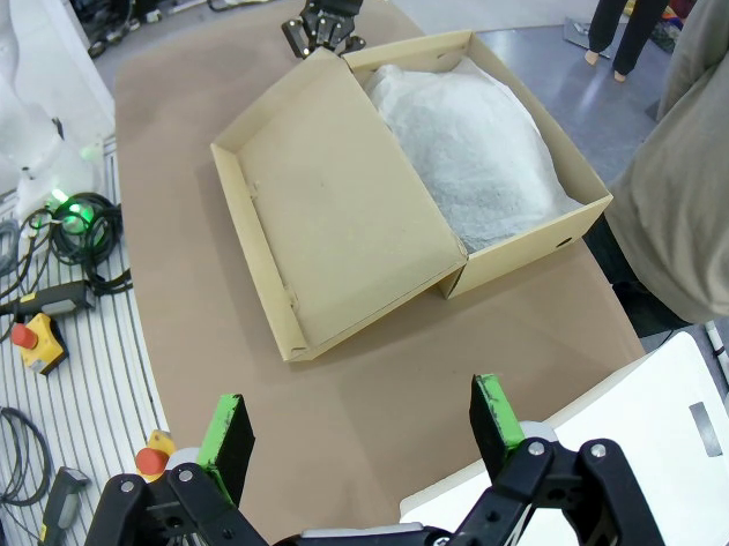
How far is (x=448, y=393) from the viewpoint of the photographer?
1.489 ft

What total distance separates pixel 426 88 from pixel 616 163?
5.591 feet

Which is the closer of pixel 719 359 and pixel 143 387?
pixel 143 387

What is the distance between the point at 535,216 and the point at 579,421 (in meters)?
0.248

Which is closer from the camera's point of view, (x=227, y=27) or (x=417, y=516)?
(x=417, y=516)

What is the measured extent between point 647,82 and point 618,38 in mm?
457

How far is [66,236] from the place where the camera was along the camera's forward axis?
0.645 metres

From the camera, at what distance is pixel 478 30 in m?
2.135

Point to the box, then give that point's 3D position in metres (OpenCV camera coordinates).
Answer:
(341, 191), at (-0.026, -0.093, 0.470)

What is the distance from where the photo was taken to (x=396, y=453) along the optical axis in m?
0.428

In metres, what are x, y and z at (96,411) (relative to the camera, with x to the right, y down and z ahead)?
(-0.445, 0.228, 0.567)

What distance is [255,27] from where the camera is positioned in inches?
28.70

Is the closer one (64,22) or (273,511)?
(273,511)

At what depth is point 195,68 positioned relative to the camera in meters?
0.682

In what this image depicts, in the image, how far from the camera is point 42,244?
631mm

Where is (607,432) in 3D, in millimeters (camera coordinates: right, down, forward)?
(215, 140, 308)

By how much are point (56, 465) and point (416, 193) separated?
0.726m

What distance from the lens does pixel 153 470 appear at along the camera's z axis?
0.447 meters
